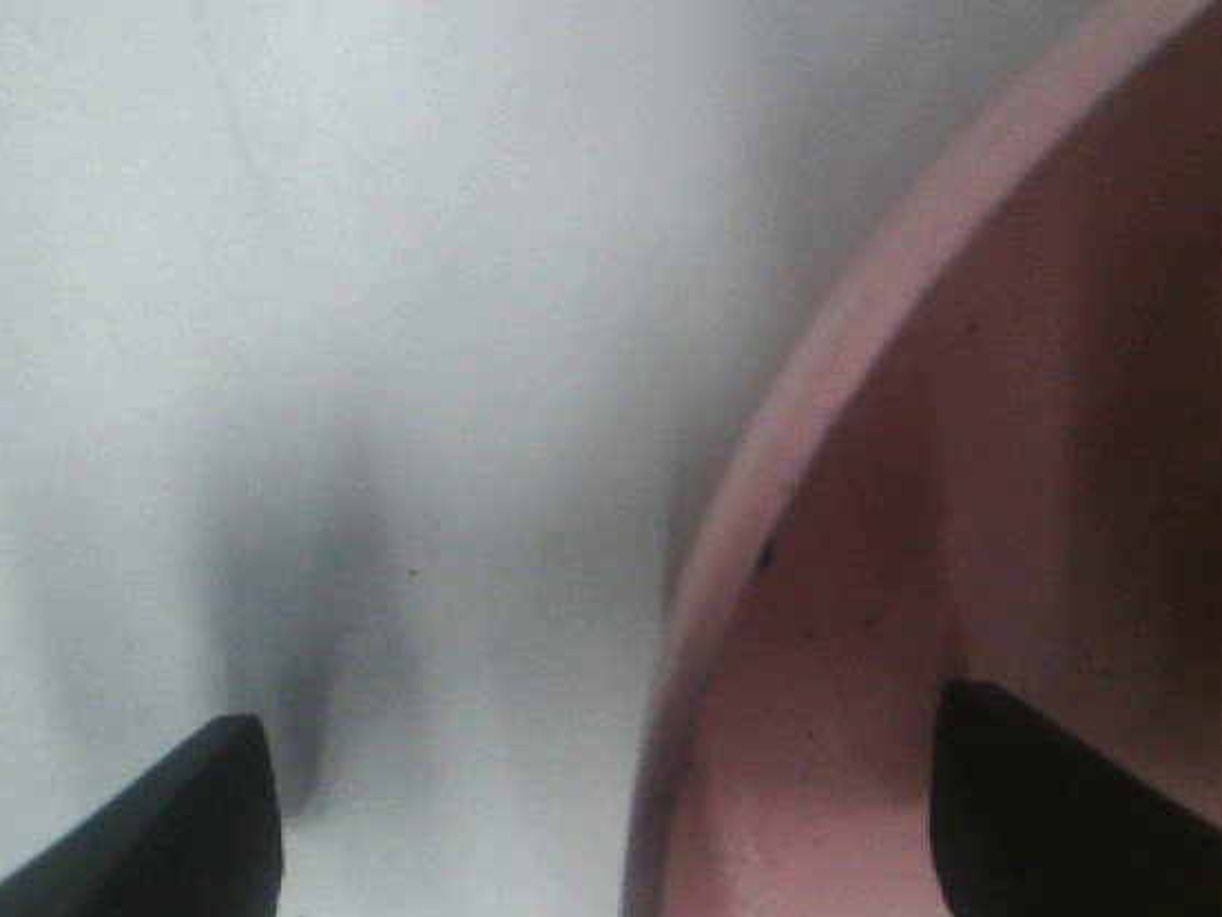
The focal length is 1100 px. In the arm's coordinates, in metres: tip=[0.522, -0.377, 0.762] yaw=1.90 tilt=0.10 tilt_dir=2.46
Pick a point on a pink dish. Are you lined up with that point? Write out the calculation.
Pink dish: at (804, 557)
Going straight down, the gripper lands at: (578, 753)
Error right in the picture ~ 0.023 m
Error up in the picture ~ 0.025 m
Picture right, in the arm's axes = (cos(yaw), sin(yaw)) = (cos(1.90), sin(1.90)) = (-0.323, 0.946)
Picture up, in the arm's axes = (-sin(yaw), cos(yaw)) = (-0.946, -0.323)
Move = error right * picture right + error up * picture up = 0.023 * (-0.323, 0.946) + 0.025 * (-0.946, -0.323) = (-0.031, 0.014) m
New position = tip + move = (0.522, -0.377) + (-0.031, 0.014) = (0.491, -0.363) m
Distance to move = sqrt((-0.031)**2 + 0.014**2) = 0.034 m
Lined up (within 0.02 m)? 0.034 >= 0.02, so no
